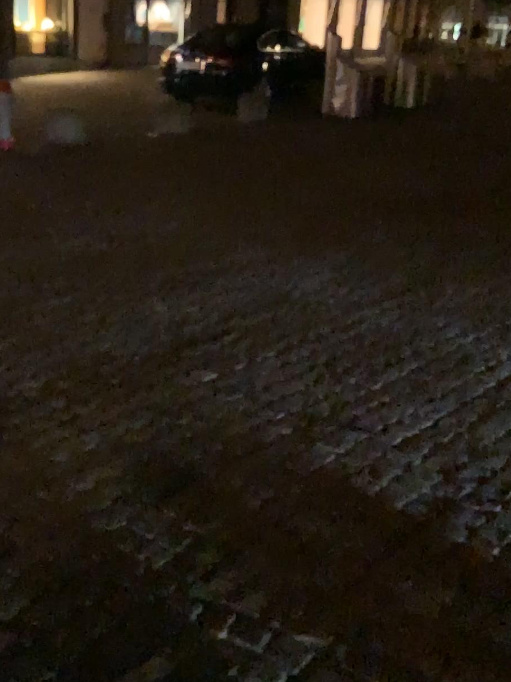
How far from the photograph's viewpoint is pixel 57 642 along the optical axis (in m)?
2.05

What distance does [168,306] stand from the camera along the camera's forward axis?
4.39 meters

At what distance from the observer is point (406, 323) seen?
172 inches

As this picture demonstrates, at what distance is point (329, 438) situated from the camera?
315 cm

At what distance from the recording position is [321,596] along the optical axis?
7.55 ft

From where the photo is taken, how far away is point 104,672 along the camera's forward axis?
1.97 m

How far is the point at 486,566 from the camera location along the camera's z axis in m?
2.49

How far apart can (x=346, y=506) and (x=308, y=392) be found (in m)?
0.85

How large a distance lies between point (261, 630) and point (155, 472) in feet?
2.66

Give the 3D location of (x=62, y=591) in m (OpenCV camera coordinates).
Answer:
(-0.47, 0.61, 2.22)

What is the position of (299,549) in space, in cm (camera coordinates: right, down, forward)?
(12, 56, 250)

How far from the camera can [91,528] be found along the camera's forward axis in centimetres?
251

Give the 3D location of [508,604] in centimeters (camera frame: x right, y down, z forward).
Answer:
(63, 65, 234)

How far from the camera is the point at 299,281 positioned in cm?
493
